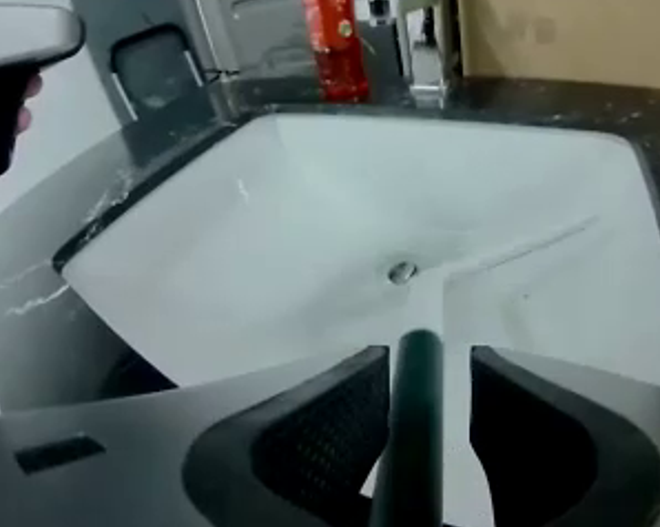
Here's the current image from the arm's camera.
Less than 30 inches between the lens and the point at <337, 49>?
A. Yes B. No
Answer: A
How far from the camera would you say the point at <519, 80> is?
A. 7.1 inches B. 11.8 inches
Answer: B
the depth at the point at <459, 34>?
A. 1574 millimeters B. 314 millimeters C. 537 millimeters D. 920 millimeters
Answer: B
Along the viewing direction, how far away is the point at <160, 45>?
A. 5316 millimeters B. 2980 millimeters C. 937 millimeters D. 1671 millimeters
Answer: D
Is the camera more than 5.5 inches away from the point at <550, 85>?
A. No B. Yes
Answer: B
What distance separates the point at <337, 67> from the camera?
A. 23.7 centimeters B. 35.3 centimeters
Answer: B
